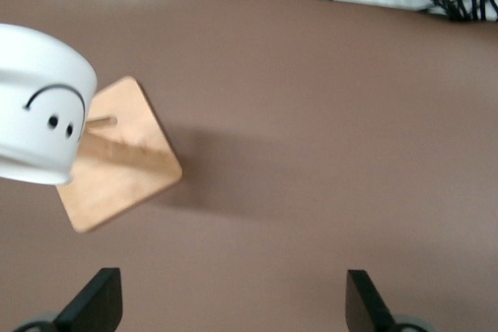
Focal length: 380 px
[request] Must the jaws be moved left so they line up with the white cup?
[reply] yes
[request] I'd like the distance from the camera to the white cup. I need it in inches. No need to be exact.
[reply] The white cup sits 9 inches from the camera.
